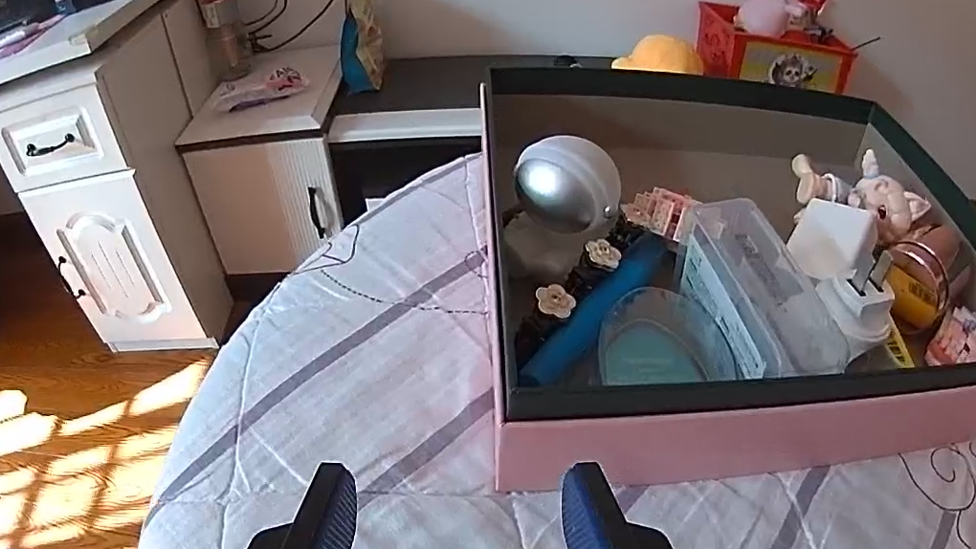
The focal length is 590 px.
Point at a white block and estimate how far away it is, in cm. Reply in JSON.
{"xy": [833, 242], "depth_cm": 23.7}
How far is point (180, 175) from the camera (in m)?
1.042
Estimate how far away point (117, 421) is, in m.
1.107
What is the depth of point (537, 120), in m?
0.344
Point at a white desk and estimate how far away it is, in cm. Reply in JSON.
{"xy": [64, 156], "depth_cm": 83.0}
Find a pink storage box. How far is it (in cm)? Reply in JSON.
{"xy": [753, 433], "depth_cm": 18.3}
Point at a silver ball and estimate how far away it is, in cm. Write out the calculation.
Position in the image: (562, 185)
Endpoints: (513, 176), (621, 192)
Size in the image = √((621 - 513)² + (192 - 176)²) = 109 px
Physical size ≈ 4.6 cm
Depth = focal length × physical size / size in the image = 590 × 4.6 / 109 = 24.9 cm
